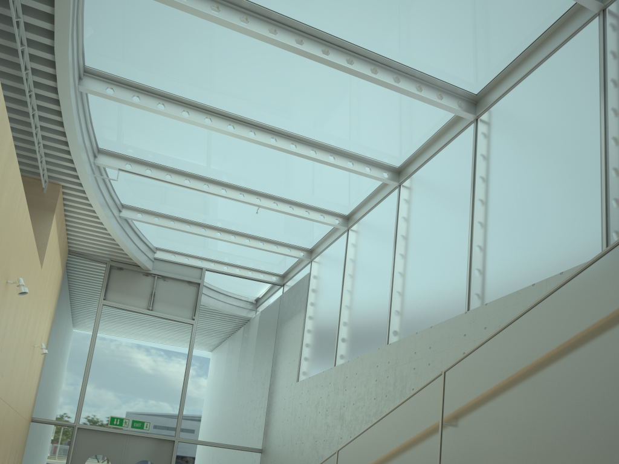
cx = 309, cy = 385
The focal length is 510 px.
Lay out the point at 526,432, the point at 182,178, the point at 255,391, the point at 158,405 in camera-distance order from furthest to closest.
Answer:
the point at 255,391, the point at 158,405, the point at 182,178, the point at 526,432

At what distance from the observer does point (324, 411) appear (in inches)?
348

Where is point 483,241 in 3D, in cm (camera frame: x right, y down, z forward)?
(194, -161, 575)

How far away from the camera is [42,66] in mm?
5478

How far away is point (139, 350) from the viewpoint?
10937 mm

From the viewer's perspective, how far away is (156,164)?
8069 mm

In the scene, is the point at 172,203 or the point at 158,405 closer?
the point at 172,203

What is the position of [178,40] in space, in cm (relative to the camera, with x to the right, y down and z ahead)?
(-144, -379, 565)

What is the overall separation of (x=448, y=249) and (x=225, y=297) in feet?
21.8

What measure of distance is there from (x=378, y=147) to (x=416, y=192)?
0.84 meters

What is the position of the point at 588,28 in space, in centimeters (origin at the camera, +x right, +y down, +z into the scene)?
(265, -339, 487)

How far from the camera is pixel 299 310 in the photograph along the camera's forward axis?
11.0 m

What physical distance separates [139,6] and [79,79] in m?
1.37

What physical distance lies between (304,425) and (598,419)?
24.5 feet

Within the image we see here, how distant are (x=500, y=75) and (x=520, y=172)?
1.39 meters

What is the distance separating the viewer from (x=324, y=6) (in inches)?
202

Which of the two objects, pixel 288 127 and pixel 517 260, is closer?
pixel 517 260

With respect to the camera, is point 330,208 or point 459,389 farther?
point 330,208

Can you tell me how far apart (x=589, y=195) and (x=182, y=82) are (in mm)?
4836

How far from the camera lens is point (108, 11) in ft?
17.4

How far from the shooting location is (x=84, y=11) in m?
5.33

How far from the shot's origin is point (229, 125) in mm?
7039

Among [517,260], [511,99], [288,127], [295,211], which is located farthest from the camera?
[295,211]
